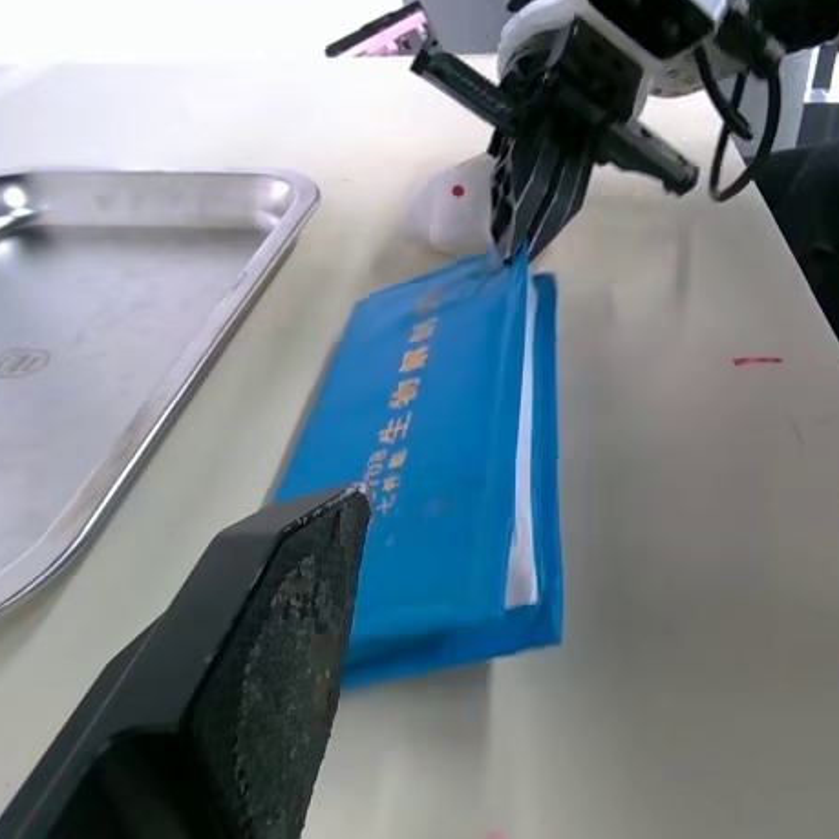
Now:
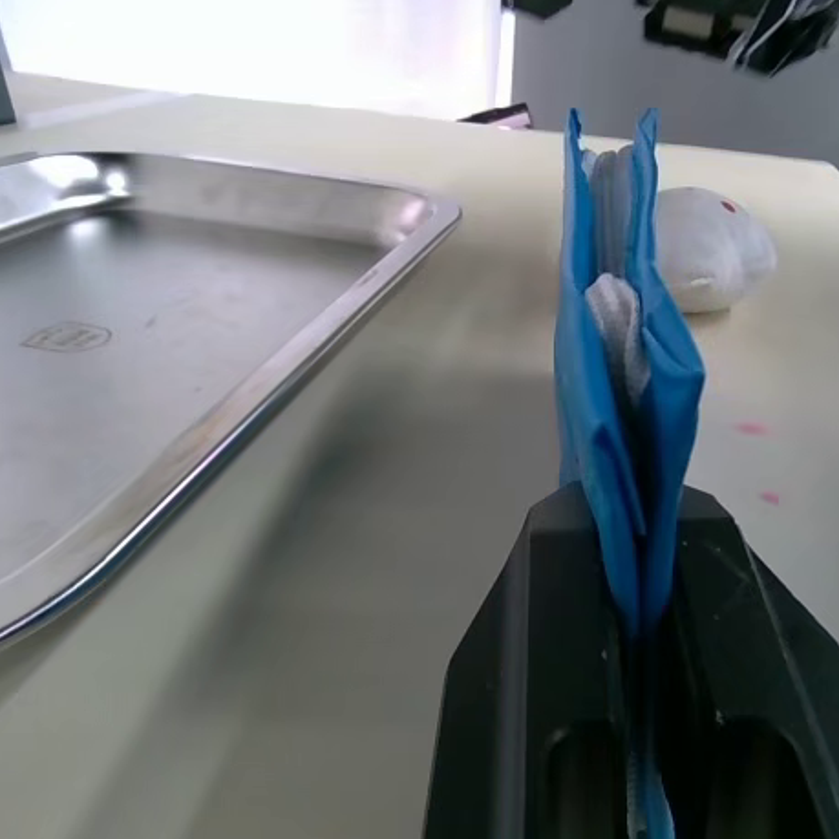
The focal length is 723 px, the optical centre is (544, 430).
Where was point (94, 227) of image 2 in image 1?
[9, 248]
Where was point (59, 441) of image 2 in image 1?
[31, 452]
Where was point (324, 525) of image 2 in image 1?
[233, 484]
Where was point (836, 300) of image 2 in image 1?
[654, 216]
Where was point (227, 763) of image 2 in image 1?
hidden
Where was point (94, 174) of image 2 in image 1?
out of view
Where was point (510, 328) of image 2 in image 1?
[371, 292]
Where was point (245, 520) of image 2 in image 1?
[177, 489]
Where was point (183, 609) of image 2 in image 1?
[144, 557]
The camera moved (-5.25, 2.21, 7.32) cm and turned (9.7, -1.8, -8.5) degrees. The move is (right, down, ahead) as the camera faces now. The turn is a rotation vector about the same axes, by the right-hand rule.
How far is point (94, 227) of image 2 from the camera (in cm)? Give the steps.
Same point in image 1: (9, 248)
Lens distortion: too large to triangulate
Depth ≈ 32.6 cm
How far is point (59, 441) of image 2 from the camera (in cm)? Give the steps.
Same point in image 1: (31, 452)
Lens distortion: small
Without the rotation = (31, 452) rotated by (-9.7, 1.8, 8.5) degrees = (53, 500)
Shift in y = 500 - 441 = 59 px
Pixels from centre = 500 - 430 = 70 px
Depth = (focal length * move down - pixels from centre * move ahead) / shift = (723 * 2.21 - 70 * 7.32) / 59 = (1597.83 - 512.4) / 59 = 1085.43 / 59 = 18.4 cm
